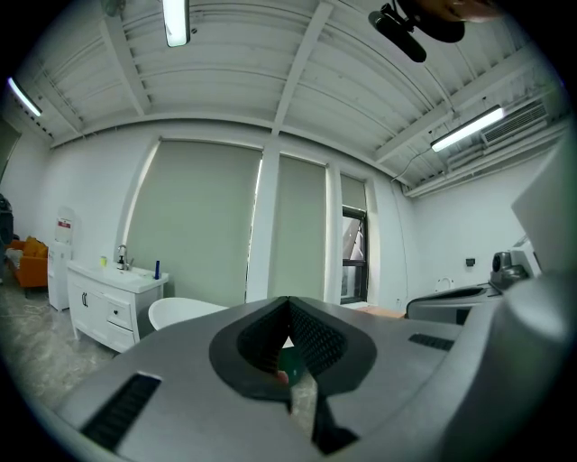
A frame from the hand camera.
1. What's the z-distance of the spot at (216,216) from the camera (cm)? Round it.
145 cm
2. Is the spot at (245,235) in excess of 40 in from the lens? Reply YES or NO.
YES
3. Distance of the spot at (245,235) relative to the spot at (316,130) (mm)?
1726 mm
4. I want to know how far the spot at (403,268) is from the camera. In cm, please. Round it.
202 cm
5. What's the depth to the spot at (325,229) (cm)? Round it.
184 cm
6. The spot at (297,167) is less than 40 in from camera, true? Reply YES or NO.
NO
